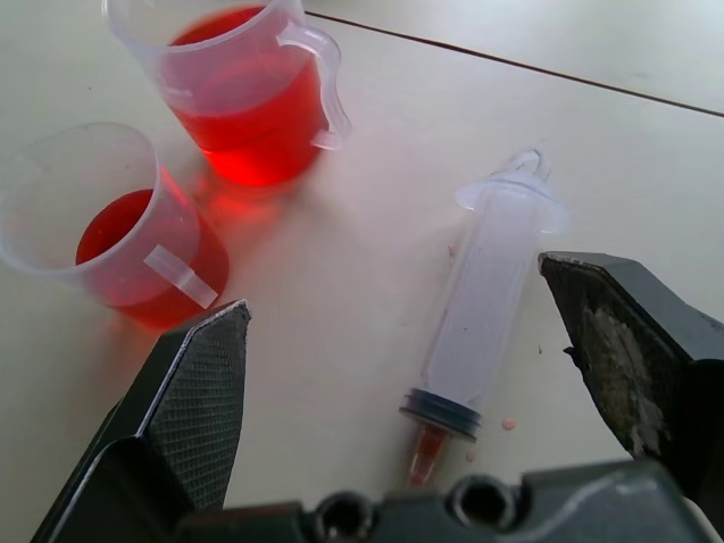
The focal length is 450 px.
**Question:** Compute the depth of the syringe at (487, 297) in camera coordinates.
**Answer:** 21.6cm

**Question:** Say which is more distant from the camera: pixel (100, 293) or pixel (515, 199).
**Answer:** pixel (515, 199)

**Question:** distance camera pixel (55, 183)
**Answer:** 20.9cm

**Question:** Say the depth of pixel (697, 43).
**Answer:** 29.2cm

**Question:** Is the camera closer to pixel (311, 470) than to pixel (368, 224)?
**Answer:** yes

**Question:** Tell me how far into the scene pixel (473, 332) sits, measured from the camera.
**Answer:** 20.8cm

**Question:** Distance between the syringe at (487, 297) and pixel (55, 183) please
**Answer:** 21.3cm

